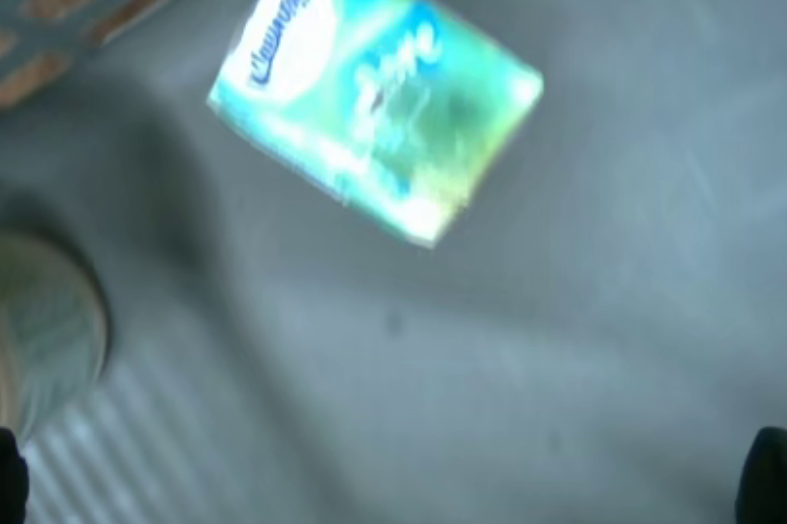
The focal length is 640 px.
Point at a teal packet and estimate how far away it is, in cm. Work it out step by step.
Position in the image: (367, 86)
Opposite edges: (251, 15), (488, 165)
Apparent span = √((488 - 251)² + (165 - 15)²) = 280 px
Actual span ≈ 7.4 cm
Depth = focal length × actual span / apparent span = 640 × 7.4 / 280 = 16.9 cm
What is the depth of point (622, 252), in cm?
18.7
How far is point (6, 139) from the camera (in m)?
0.202
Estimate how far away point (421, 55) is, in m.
0.159
